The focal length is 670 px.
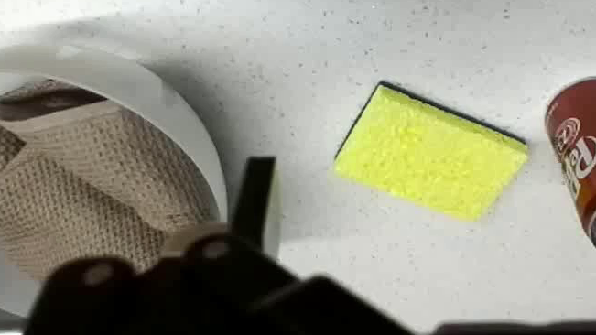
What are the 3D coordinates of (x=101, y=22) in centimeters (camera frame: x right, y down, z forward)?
(-11.9, -8.9, 41.0)

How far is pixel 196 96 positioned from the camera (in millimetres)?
442

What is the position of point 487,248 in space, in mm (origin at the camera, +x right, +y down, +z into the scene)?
(144, 61, 508)

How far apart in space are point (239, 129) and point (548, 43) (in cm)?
20.6

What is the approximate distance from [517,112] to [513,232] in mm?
110

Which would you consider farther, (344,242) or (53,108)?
(344,242)

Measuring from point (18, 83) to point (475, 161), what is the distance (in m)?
0.288

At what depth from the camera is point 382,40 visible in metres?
0.401

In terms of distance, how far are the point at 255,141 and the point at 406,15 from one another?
0.454ft

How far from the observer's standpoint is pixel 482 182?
0.452 meters

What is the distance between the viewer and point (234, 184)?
484 mm

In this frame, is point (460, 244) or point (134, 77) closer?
point (134, 77)

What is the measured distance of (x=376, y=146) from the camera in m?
0.444

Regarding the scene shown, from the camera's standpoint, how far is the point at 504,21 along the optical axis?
38.6 cm

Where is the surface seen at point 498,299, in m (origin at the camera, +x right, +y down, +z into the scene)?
(0.162, 0.107, 0.545)

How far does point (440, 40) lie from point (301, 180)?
0.147 meters

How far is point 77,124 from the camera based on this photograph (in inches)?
14.39

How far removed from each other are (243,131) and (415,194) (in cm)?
12.6

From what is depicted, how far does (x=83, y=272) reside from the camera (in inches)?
4.31

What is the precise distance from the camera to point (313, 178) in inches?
18.90
